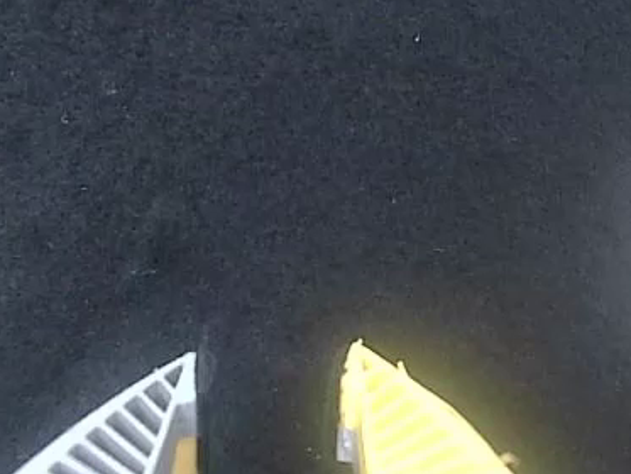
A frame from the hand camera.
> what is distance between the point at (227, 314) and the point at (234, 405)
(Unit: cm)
The distance is about 2.0 cm.
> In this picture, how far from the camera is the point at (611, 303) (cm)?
Looks like 19.3 cm.
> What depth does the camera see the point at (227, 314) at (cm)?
Somewhere near 16.7 cm.
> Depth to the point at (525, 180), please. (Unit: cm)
The camera is 20.2 cm from the point at (525, 180).
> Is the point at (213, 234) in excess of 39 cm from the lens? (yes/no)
No
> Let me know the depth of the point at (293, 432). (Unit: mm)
About 161 mm.
